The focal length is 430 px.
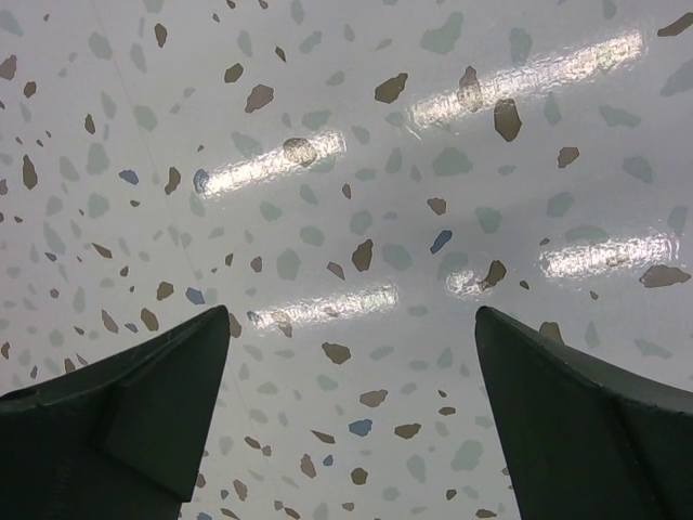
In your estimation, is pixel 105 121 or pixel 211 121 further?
pixel 105 121

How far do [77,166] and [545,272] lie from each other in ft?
1.02

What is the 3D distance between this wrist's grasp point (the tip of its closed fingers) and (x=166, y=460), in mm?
71

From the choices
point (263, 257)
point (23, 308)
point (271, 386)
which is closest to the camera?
point (263, 257)

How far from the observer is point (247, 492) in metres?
0.34

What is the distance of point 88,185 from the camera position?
0.976ft

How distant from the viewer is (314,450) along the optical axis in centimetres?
30.7

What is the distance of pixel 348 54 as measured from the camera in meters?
0.22

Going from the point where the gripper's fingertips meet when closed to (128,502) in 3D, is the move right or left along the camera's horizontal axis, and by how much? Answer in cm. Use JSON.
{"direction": "left", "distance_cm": 4.4}

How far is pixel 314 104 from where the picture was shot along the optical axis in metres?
0.23

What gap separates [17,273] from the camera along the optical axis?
345 mm

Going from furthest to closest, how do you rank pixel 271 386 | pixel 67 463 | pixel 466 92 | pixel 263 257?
1. pixel 271 386
2. pixel 263 257
3. pixel 466 92
4. pixel 67 463

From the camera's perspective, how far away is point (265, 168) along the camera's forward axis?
10.00 inches

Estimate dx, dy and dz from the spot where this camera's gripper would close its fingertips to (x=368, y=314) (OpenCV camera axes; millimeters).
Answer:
(10, 11, 113)

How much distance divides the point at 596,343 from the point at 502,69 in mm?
150

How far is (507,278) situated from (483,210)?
4.0cm

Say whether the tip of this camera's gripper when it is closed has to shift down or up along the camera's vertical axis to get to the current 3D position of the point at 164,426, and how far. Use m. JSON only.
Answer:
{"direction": "down", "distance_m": 0.020}

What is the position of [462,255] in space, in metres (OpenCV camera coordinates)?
(0.059, -0.006, 0.234)

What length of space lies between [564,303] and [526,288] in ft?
0.07

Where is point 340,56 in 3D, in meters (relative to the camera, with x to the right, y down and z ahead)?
(-0.008, -0.110, 0.223)

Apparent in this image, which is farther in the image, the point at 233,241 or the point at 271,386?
the point at 271,386

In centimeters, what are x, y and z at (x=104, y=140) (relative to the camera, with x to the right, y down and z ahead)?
(-16.8, -8.5, 28.2)

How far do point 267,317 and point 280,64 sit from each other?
15.5 centimetres

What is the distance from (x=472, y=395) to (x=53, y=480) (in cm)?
23.0

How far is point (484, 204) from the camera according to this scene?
0.22 metres

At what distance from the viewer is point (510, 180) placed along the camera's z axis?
0.22m

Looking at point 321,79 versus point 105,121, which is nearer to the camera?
point 321,79
